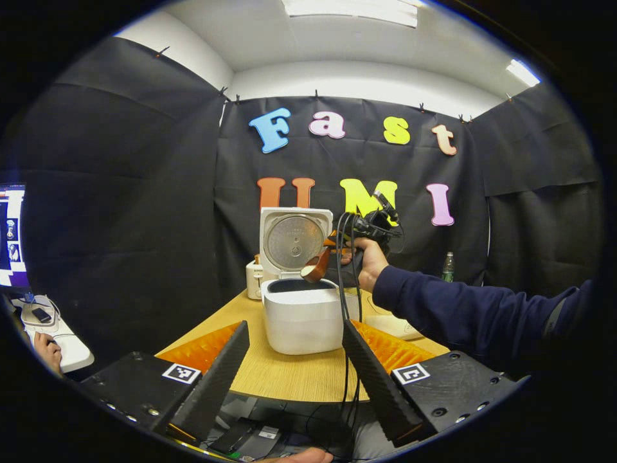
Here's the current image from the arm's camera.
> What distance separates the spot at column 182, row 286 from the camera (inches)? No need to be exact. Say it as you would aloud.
Thirty-one inches
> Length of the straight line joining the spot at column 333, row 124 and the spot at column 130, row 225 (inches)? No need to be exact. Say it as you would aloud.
Forty-six inches
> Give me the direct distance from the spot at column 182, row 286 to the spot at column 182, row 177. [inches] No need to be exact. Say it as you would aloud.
Twenty-three inches
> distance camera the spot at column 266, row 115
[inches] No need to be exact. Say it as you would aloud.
Forty-one inches
